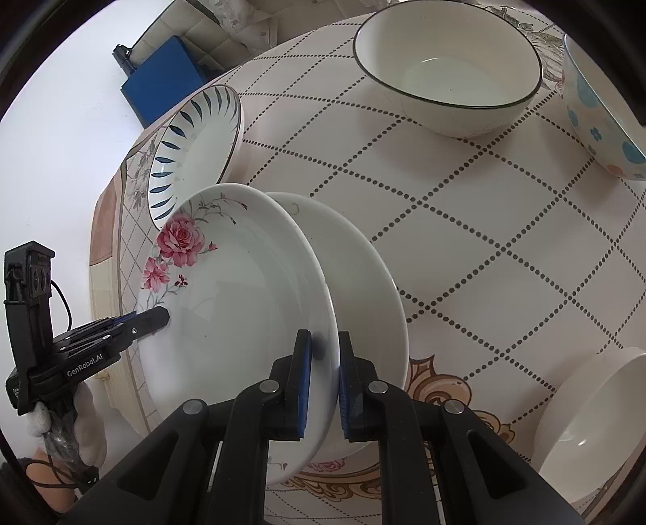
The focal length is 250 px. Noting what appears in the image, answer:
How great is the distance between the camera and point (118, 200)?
0.404 meters

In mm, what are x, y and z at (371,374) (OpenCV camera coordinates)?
(20, 39, 91)

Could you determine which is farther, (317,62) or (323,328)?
(317,62)

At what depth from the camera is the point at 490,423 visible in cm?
12.3

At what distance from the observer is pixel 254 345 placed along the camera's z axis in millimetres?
162

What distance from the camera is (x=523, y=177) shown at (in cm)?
11.4

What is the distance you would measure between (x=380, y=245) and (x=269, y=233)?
0.072 metres

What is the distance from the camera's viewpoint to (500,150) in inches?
4.70

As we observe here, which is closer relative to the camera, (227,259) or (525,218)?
(525,218)

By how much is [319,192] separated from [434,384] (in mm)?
161

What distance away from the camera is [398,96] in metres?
0.099

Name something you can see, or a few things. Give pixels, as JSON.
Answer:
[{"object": "plain white bowl", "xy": [598, 408]}]

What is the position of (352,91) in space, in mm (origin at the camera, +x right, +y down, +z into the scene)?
(26, -152, 165)

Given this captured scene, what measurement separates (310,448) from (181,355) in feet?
0.480

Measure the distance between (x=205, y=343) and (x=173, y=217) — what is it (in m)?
0.106

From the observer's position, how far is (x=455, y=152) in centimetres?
13.5

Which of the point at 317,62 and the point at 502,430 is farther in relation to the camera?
the point at 317,62

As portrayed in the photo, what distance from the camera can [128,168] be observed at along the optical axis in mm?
382
